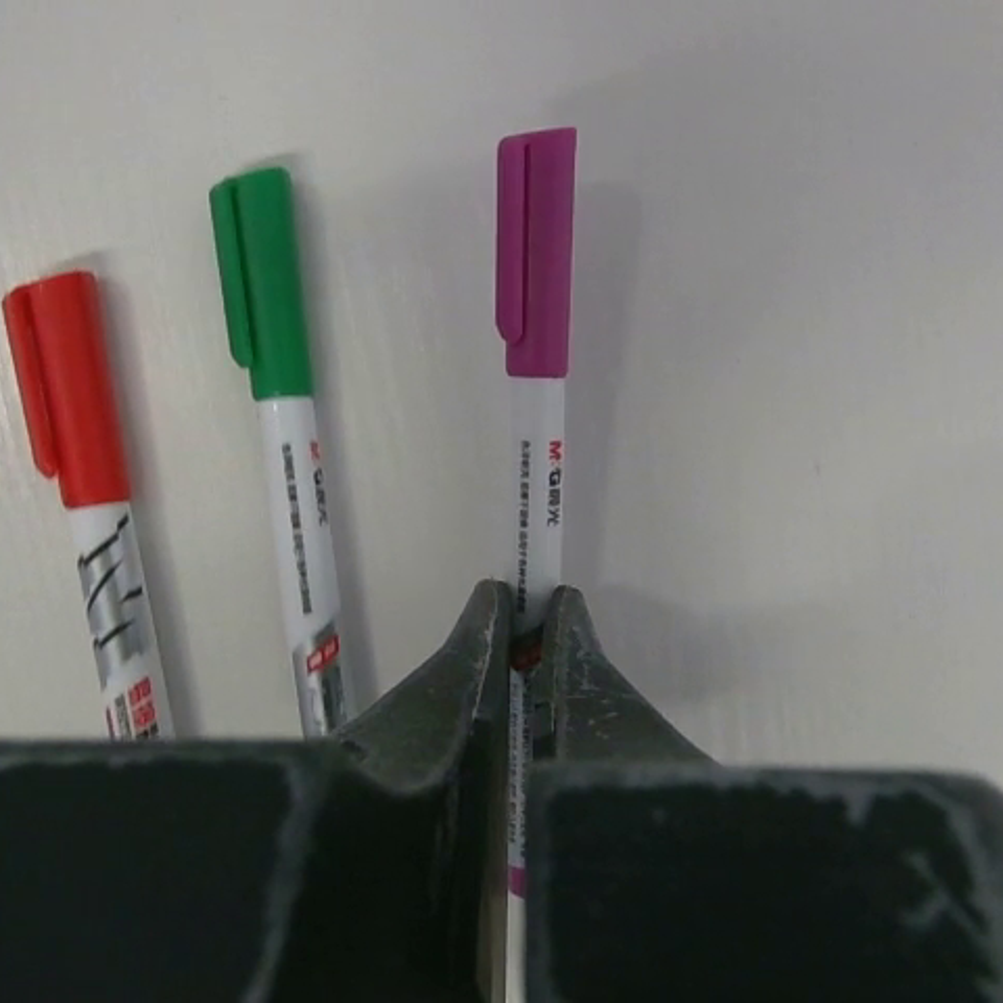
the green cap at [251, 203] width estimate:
13 mm
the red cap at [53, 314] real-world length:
40 mm
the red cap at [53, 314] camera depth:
138 mm
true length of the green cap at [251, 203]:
39 mm
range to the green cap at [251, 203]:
142 mm
